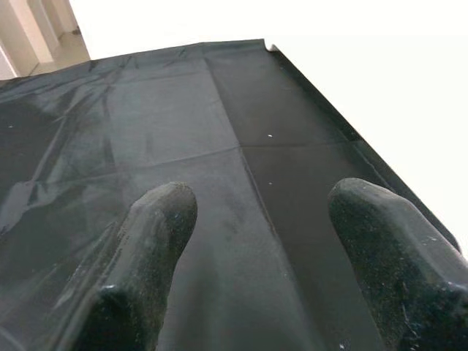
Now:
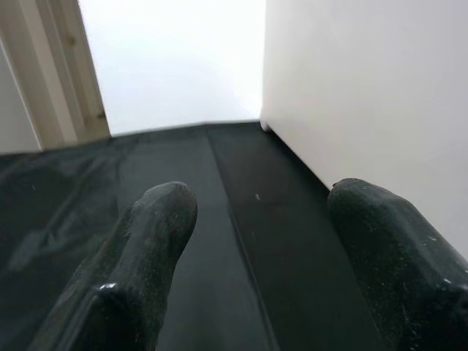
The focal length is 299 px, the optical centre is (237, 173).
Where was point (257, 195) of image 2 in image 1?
[269, 135]
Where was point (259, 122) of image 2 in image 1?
[262, 40]
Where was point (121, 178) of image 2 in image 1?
[111, 113]
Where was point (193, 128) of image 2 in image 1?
[188, 49]
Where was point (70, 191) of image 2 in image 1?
[54, 132]
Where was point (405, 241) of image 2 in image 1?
on the gripper
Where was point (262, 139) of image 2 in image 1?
[268, 61]
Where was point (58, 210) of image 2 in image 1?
[44, 155]
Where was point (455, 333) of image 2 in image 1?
on the gripper
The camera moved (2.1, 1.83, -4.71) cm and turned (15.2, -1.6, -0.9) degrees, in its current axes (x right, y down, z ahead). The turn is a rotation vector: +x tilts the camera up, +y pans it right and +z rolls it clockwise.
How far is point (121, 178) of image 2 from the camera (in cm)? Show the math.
Same point in image 1: (111, 113)
Lens distortion: small
With the camera's turn undone = (111, 113) rotated by (-15.2, 1.6, 0.9) degrees = (123, 192)
Parallax in y = 192 - 178 = 14 px
Pixels from centre = 192 - 173 = 19 px
Depth = (focal length * move down - pixels from centre * move ahead) / parallax = (299 * 1.83 - 19 * (-4.71)) / 14 = (547.17 - (-89.49)) / 14 = 636.66 / 14 = 45.5 cm
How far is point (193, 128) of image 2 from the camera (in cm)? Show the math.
Same point in image 1: (188, 49)
Lens distortion: small
With the camera's turn undone = (188, 49) rotated by (-15.2, 1.6, 0.9) degrees = (201, 134)
Parallax in x = 201 - 193 = 8 px, too small to triangulate
Depth by eye: about 61.8 cm
